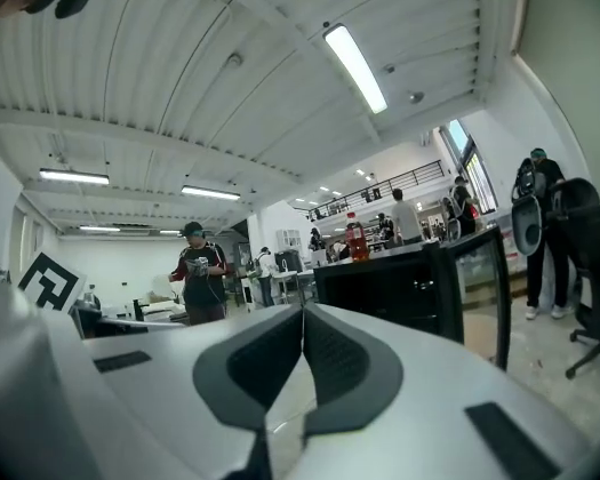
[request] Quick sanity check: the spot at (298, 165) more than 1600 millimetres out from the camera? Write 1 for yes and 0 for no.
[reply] 1
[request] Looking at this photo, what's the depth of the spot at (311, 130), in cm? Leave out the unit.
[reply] 227.4
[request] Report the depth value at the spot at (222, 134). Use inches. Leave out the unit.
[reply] 77.6
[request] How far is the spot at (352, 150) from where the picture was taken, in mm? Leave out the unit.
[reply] 2885
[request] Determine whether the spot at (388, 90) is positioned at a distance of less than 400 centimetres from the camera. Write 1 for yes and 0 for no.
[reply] 1
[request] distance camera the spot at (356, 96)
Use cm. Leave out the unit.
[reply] 168.3
